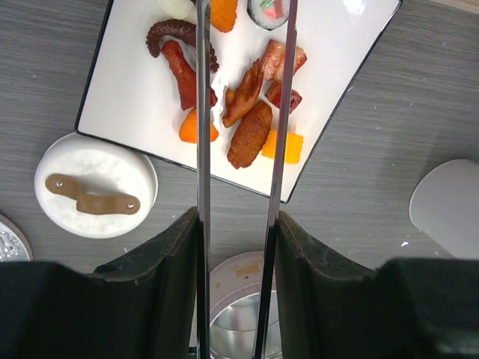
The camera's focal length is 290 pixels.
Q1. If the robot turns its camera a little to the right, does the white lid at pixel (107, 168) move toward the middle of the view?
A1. no

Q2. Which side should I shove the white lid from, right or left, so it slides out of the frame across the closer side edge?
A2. right

